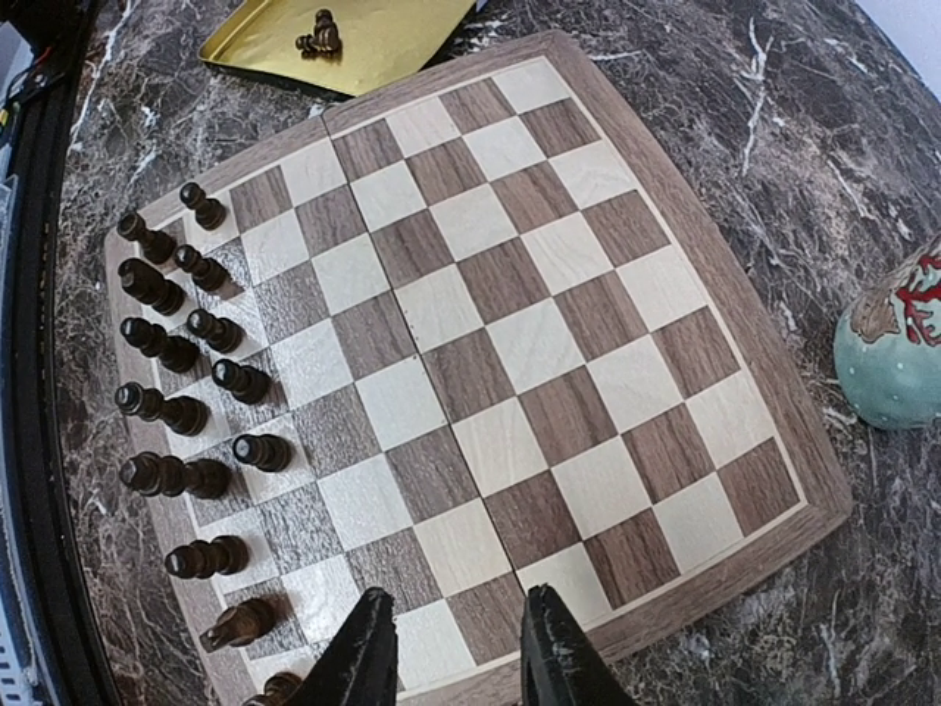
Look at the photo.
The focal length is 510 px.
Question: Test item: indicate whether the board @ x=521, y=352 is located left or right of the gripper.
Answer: right

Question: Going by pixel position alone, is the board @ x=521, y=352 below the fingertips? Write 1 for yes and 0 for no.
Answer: 0

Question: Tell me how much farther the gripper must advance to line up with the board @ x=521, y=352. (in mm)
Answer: 116 millimeters

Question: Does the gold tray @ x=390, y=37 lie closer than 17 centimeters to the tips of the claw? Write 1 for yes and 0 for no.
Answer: 0

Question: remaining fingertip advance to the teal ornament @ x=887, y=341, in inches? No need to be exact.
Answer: 4 inches

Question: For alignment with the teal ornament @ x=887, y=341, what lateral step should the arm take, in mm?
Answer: right: 187 millimeters

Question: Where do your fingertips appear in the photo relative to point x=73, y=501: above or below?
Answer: below

